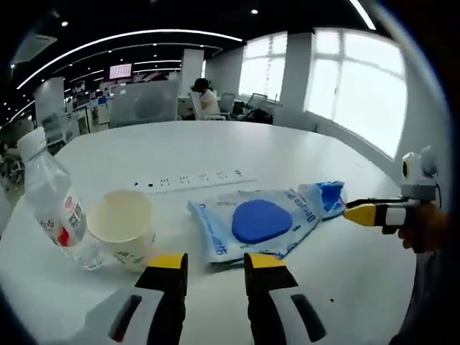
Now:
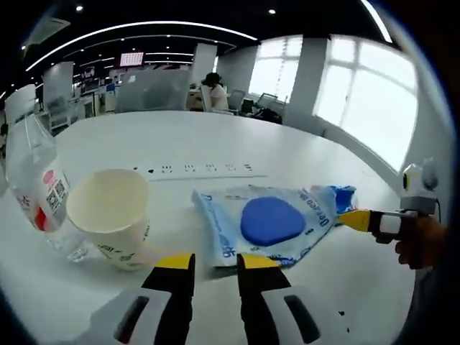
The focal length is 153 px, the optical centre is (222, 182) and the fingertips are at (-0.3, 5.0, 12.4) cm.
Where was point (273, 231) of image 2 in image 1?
[261, 230]
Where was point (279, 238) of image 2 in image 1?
[267, 236]
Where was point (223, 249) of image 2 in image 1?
[216, 248]
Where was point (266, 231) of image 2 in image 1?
[255, 230]
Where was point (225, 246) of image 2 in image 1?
[218, 246]
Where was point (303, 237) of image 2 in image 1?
[290, 233]
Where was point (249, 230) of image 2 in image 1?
[240, 231]
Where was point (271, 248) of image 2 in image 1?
[259, 245]
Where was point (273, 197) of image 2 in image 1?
[261, 199]
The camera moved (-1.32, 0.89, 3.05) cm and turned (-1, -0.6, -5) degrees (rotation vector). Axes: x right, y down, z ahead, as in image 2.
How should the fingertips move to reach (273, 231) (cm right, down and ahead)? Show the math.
In image 1: (261, 230)
Lens distortion: too large to triangulate
Estimated depth ~ 18.7 cm
Right of the camera ~ 6.7 cm
Down from the camera ~ 6.5 cm
Offset = (right, down, depth) - fingertips = (6.7, 6.5, 18.7) - (-0.3, 5.0, 12.4) = (7.0, 1.5, 6.3) cm
Between the fingers? no
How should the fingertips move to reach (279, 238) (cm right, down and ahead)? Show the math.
In image 1: (267, 236)
Lens distortion: too large to triangulate
Estimated depth ~ 18.1 cm
Right of the camera ~ 7.4 cm
Down from the camera ~ 7.4 cm
Offset = (right, down, depth) - fingertips = (7.4, 7.4, 18.1) - (-0.3, 5.0, 12.4) = (7.7, 2.4, 5.7) cm
Between the fingers? no
